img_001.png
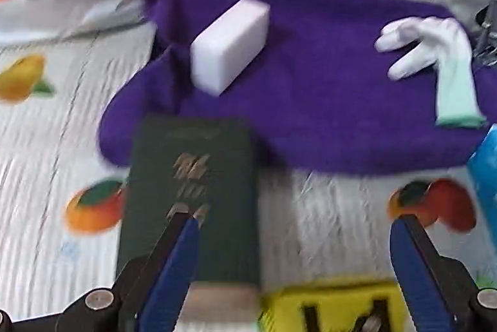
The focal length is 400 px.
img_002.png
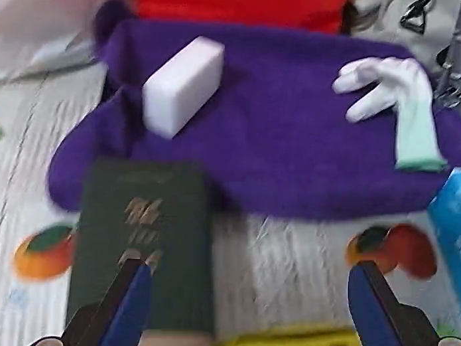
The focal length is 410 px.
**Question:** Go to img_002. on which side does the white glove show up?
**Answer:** right

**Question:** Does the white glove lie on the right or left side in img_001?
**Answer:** right

